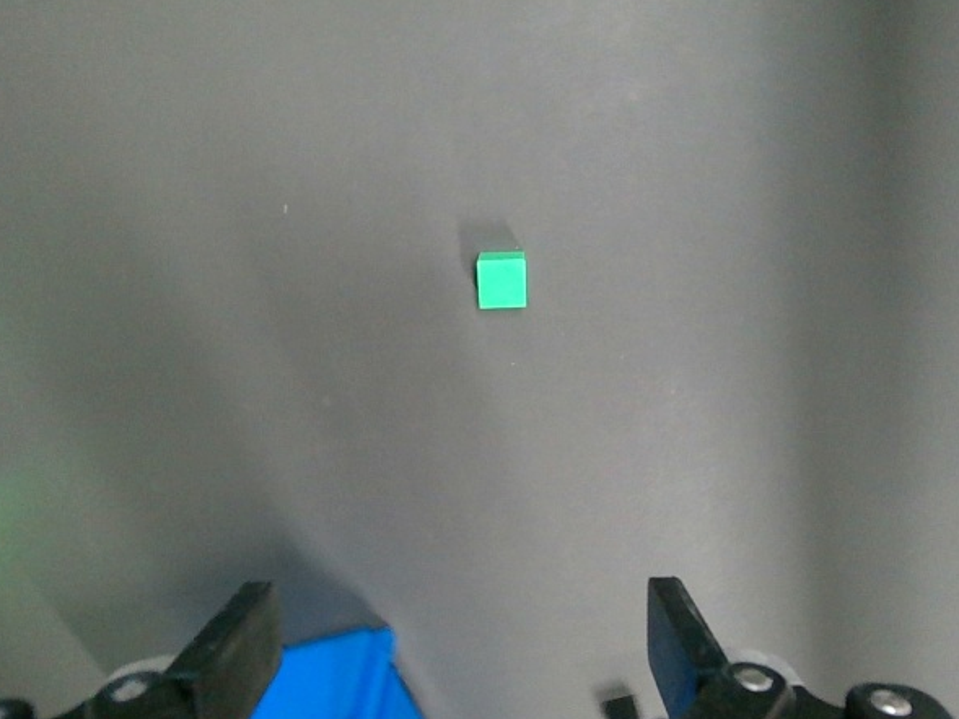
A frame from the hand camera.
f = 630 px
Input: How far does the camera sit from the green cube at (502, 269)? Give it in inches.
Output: 18.3
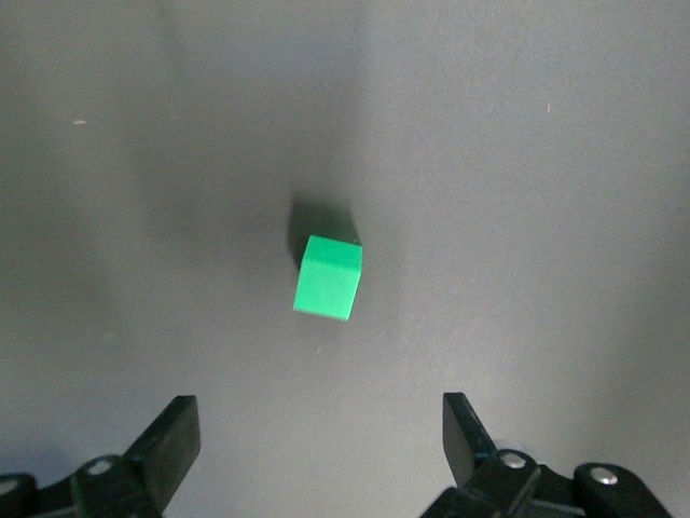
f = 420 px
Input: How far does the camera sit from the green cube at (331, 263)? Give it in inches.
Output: 9.5
